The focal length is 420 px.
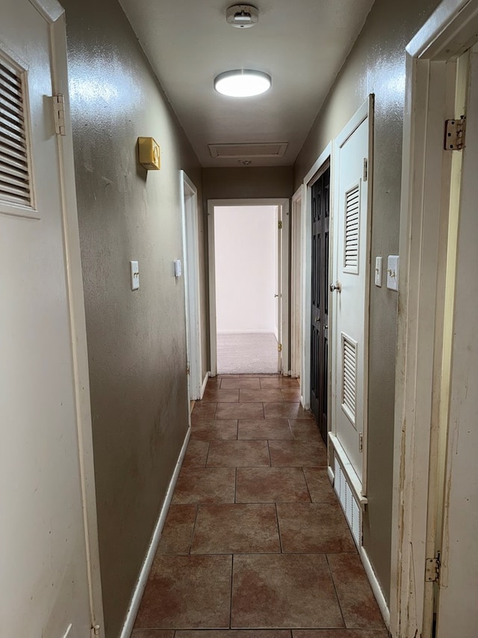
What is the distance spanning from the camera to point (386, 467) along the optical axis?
1626 millimetres

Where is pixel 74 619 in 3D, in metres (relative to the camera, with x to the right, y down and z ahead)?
(-0.43, 0.79, 1.12)

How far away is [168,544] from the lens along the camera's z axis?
84.3 inches

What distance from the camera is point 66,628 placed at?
3.50 feet

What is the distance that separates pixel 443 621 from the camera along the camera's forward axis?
143 cm

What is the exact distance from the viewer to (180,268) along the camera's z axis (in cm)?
303

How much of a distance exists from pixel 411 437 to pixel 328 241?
1910 millimetres

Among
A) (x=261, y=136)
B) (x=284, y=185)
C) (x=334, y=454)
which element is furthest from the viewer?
(x=284, y=185)

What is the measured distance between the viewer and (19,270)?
86 centimetres

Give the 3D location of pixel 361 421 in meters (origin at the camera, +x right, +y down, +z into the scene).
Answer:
(0.58, 0.48, 1.98)

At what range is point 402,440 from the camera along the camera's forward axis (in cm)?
143

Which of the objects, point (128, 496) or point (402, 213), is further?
point (128, 496)

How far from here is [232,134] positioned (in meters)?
3.44

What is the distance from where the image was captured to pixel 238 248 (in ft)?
25.0

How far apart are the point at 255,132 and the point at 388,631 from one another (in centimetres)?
326

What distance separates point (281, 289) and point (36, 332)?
4117mm

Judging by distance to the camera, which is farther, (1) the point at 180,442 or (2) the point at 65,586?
(1) the point at 180,442

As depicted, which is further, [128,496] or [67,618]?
[128,496]

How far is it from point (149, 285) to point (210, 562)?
135 centimetres

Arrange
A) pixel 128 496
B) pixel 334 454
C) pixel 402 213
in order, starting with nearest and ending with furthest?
pixel 402 213 → pixel 128 496 → pixel 334 454

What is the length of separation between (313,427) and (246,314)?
4.40m

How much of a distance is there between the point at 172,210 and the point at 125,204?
1.11 m

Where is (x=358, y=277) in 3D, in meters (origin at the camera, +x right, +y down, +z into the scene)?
(0.57, -0.20, 2.01)
